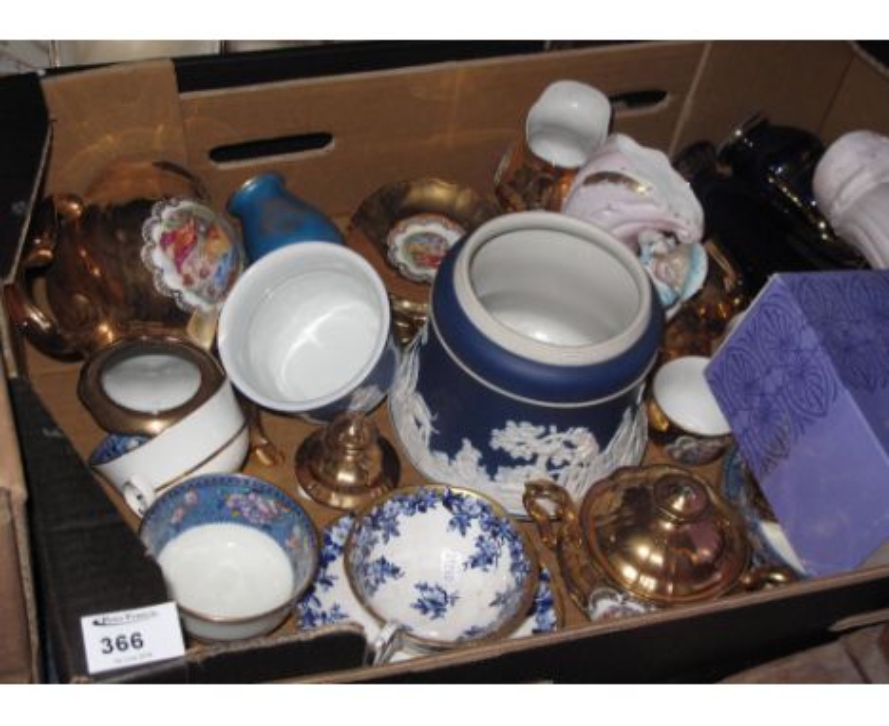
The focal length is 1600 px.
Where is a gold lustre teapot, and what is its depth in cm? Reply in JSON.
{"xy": [648, 538], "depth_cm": 83.5}
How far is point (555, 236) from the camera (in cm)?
86.6
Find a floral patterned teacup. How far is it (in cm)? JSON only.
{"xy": [441, 567], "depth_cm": 88.2}
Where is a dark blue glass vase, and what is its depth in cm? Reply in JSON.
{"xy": [278, 217], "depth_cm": 91.2}
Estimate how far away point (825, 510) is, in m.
0.823
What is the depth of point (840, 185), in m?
0.954
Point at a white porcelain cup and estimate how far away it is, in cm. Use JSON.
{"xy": [308, 333], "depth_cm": 91.3}
